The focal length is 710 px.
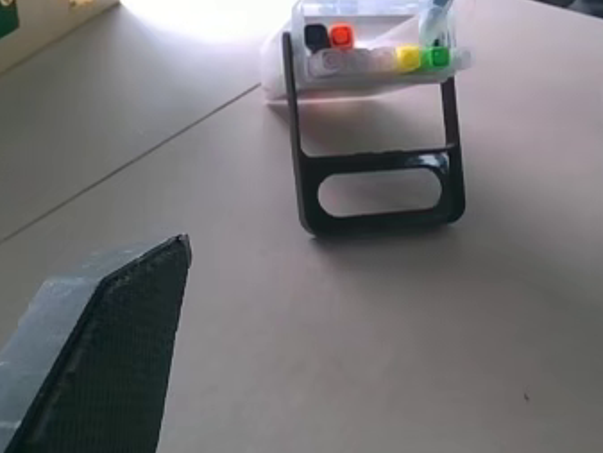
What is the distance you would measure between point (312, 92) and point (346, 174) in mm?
54

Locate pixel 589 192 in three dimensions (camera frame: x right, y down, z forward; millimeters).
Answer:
(147, -17, 351)

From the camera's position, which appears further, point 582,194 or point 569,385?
point 582,194

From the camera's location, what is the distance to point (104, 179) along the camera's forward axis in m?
0.338

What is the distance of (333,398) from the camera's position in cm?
24.3

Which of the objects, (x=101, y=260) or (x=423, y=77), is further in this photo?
(x=423, y=77)

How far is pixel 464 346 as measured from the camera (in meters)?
0.266

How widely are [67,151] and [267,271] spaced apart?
5.03 inches

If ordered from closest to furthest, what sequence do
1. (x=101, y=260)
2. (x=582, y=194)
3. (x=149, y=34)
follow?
(x=101, y=260), (x=582, y=194), (x=149, y=34)

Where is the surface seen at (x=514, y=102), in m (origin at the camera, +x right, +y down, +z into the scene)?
(0.129, -0.075, 0.418)

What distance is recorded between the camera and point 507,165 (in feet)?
1.193

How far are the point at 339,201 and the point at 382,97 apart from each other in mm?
110

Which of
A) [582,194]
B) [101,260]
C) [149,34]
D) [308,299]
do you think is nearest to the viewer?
[101,260]

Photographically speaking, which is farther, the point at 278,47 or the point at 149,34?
the point at 149,34

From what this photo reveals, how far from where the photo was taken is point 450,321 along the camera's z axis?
27.6cm

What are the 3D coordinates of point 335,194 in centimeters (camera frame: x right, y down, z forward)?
(1.6, -1.5, 32.6)

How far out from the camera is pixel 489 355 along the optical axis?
262 millimetres

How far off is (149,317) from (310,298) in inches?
7.77

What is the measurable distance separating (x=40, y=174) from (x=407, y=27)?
0.589ft

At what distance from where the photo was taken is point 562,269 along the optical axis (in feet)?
0.993

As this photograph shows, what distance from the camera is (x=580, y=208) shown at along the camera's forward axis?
339 mm

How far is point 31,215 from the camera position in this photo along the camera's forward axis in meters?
0.312
